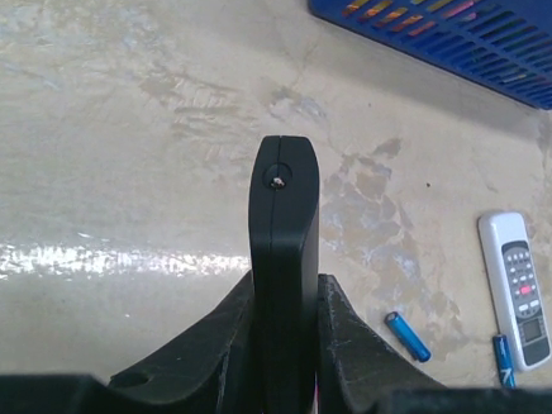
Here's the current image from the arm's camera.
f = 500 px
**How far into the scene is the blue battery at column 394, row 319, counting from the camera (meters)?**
Roughly 0.332 m.

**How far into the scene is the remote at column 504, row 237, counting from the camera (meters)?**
Roughly 0.419 m.

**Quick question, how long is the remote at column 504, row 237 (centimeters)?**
13.1 cm.

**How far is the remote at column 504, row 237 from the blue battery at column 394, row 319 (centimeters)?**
Approximately 14.6 cm.

